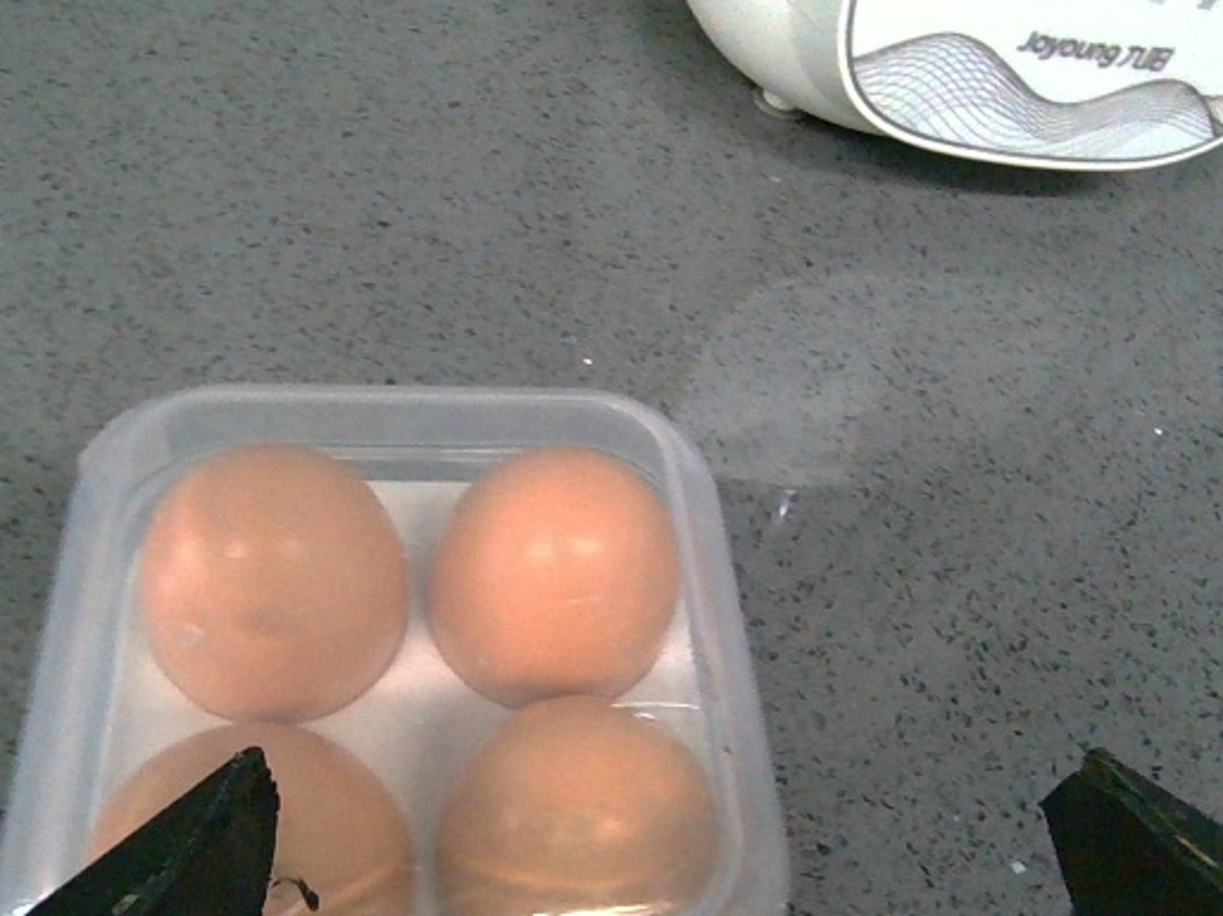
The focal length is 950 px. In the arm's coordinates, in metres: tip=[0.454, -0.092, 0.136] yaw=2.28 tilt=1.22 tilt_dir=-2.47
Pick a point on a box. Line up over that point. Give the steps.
Box: pixel (105, 707)
Spot straight below the gripper: (624, 865)
Error right in the picture ≈ -0.070 m
Error up in the picture ≈ 0.019 m
Picture right, in the arm's axes = (cos(yaw), sin(yaw)) = (cos(2.28), sin(2.28)) = (-0.651, 0.759)
Picture up, in the arm's axes = (-sin(yaw), cos(yaw)) = (-0.759, -0.651)
Move = error right × picture right + error up × picture up = -0.070 × (-0.651, 0.759) + 0.019 × (-0.759, -0.651) = (0.031, -0.065) m
Goal = tip + move = (0.454, -0.092) + (0.031, -0.065) = (0.485, -0.157) m
Distance to move = √(0.031² + (-0.065)²) = 0.072 m
Lined up already (within 0.02 m)? 0.072 ≥ 0.02, so no
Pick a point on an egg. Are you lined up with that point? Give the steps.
Egg: pixel (274, 565)
Spot straight below the gripper: (624, 865)
Error right in the picture ≈ -0.049 m
Error up in the picture ≈ 0.035 m
Picture right, in the arm's axes = (cos(yaw), sin(yaw)) = (cos(2.28), sin(2.28)) = (-0.651, 0.759)
Picture up, in the arm's axes = (-sin(yaw), cos(yaw)) = (-0.759, -0.651)
Move = error right × picture right + error up × picture up = -0.049 × (-0.651, 0.759) + 0.035 × (-0.759, -0.651) = (0.005, -0.060) m
Goal = tip + move = (0.454, -0.092) + (0.005, -0.060) = (0.459, -0.152) m
Distance to move = √(0.005² + (-0.060)²) = 0.060 m
Lined up (within 0.02 m)? 0.060 ≥ 0.02, so no
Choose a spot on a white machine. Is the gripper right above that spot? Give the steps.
White machine: pixel (1105, 84)
Spot straight below the gripper: (624, 865)
Error right in the picture ≈ 0.135 m
Error up in the picture ≈ 0.222 m
Picture right, in the arm's axes = (cos(yaw), sin(yaw)) = (cos(2.28), sin(2.28)) = (-0.651, 0.759)
Picture up, in the arm's axes = (-sin(yaw), cos(yaw)) = (-0.759, -0.651)
Move = error right × picture right + error up × picture up = 0.135 × (-0.651, 0.759) + 0.222 × (-0.759, -0.651) = (-0.256, -0.042) m
Goal = tip + move = (0.454, -0.092) + (-0.256, -0.042) = (0.198, -0.134) m
Distance to move = √((-0.256)² + (-0.042)²) = 0.259 m
Lined up (within 0.02 m)? 0.259 ≥ 0.02, so no
